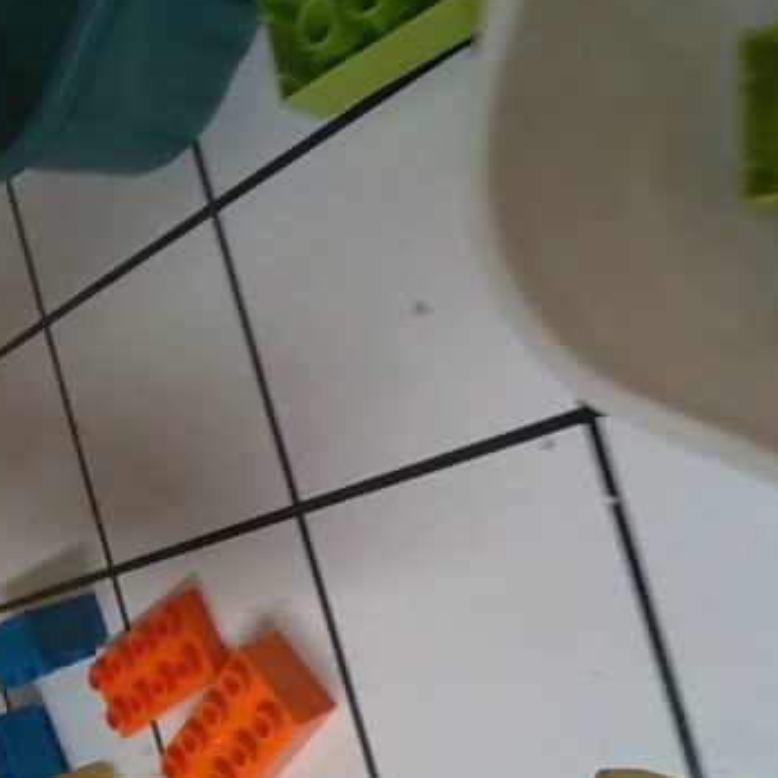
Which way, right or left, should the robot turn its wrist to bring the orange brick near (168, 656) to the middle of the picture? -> Left
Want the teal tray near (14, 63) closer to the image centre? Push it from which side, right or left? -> Left
